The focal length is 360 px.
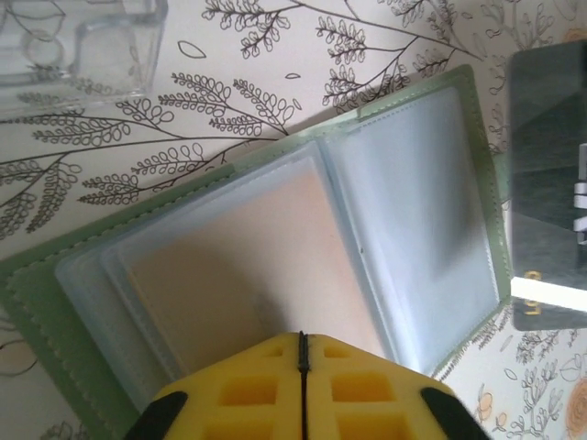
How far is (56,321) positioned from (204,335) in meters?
0.034

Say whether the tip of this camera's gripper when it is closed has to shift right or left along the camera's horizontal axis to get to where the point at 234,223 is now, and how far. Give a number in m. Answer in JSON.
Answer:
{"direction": "left", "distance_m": 0.019}

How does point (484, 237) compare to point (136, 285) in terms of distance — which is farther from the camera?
point (484, 237)

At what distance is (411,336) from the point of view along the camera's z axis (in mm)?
134

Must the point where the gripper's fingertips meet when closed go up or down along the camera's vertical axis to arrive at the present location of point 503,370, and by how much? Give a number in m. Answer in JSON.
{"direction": "down", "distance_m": 0.040}

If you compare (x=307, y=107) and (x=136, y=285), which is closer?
(x=136, y=285)

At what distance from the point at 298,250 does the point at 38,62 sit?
0.076 m

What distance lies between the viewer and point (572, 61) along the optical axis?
0.307 ft

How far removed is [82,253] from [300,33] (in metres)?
0.083

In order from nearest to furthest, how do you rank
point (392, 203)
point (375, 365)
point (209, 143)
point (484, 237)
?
point (375, 365) → point (209, 143) → point (392, 203) → point (484, 237)

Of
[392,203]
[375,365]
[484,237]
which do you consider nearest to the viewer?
[375,365]

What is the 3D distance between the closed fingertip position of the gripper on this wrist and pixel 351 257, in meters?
0.036

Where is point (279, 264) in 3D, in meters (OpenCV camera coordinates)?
(-0.005, 0.013, 0.103)

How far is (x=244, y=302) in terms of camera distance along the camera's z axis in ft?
0.323

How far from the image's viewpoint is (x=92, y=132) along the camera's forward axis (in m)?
0.081

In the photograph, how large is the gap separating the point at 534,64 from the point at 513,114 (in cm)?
1.4

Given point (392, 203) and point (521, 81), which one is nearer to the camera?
point (521, 81)

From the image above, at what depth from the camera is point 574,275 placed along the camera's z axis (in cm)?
10.7

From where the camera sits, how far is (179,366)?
92mm

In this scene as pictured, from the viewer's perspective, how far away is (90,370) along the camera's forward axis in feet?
0.275

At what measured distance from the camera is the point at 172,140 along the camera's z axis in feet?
0.293

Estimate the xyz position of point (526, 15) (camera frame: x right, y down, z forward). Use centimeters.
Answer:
(10.3, -9.2, 15.8)

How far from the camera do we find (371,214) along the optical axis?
119mm

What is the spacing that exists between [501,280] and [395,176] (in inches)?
3.35

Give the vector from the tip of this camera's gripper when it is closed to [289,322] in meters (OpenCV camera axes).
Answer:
(-0.004, -0.004, 0.012)

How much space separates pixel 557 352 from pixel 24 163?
0.836ft

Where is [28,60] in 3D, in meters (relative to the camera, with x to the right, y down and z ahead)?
(-0.056, -0.033, 0.074)
